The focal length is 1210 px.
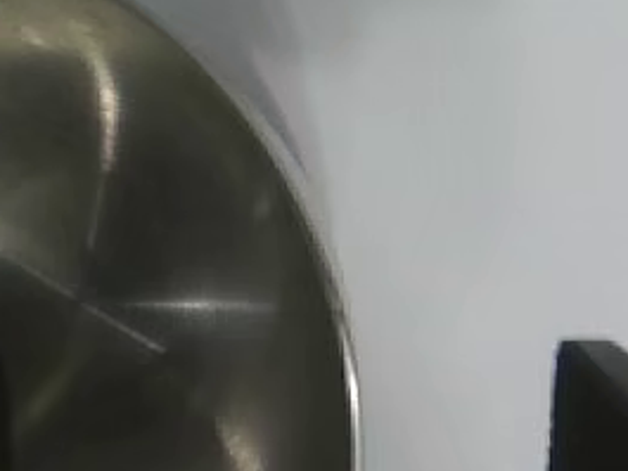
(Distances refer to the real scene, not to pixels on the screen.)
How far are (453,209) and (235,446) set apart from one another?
7.9cm

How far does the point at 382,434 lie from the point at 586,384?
195 millimetres

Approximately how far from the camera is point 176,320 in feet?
1.003

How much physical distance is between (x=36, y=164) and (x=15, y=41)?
0.033 metres

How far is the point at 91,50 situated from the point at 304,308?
3.21 inches

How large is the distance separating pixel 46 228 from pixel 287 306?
0.067 meters

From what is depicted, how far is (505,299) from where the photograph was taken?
293 millimetres

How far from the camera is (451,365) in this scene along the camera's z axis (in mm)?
297

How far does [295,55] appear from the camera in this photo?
0.977ft

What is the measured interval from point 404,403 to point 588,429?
7.50 inches

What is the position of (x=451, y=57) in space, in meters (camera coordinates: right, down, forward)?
(0.033, -0.043, 0.290)

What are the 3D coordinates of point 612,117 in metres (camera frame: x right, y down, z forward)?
(0.069, -0.028, 0.284)

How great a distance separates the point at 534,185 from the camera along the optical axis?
11.39 inches

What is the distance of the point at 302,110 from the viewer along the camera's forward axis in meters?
0.299

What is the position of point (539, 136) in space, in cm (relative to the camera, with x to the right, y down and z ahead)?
(5.3, -2.4, 28.8)

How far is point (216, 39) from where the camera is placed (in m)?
0.301

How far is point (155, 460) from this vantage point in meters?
0.310

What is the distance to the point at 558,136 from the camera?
28.7cm
